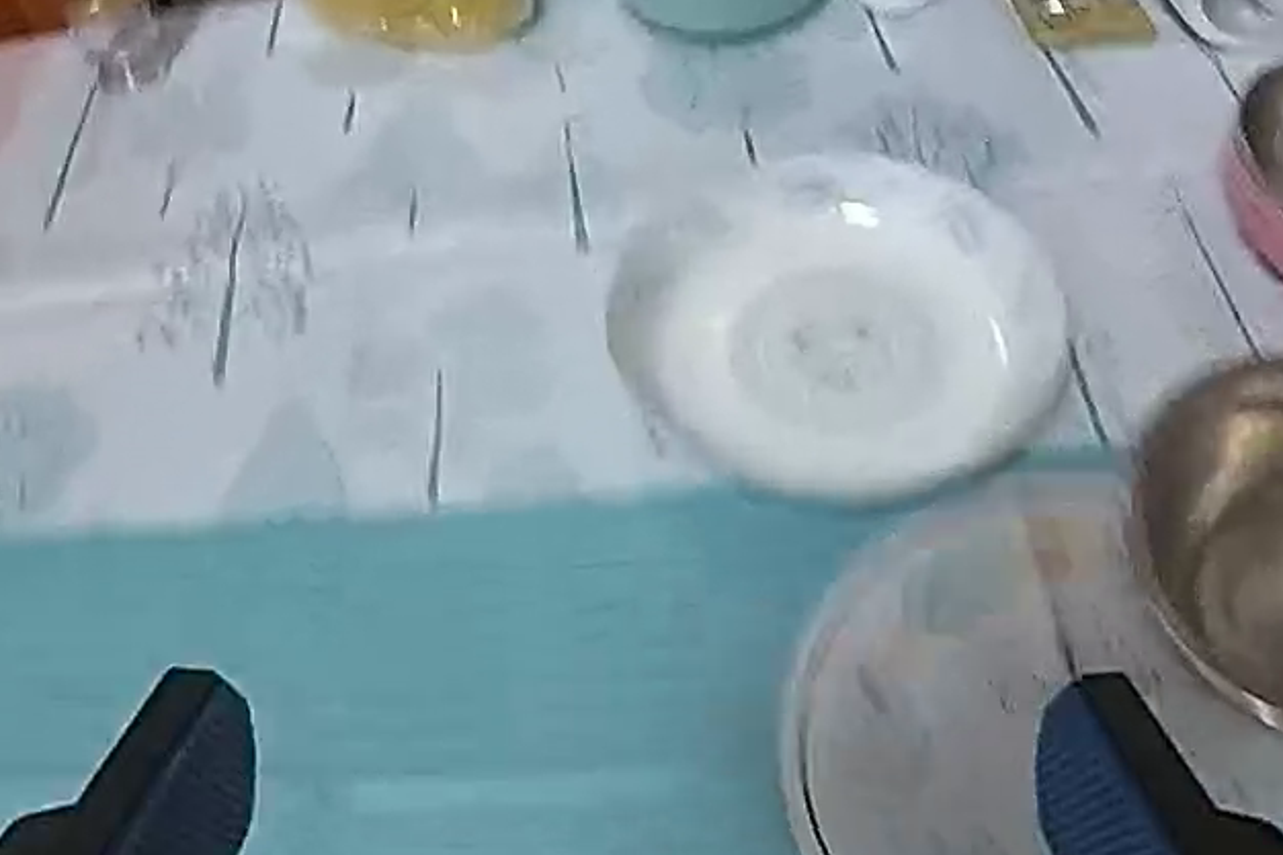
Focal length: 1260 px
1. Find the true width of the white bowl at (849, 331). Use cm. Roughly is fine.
17 cm
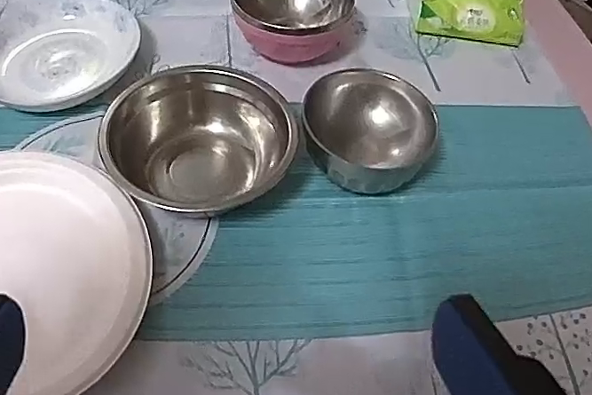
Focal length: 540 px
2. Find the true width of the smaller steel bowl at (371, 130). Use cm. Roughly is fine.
11 cm
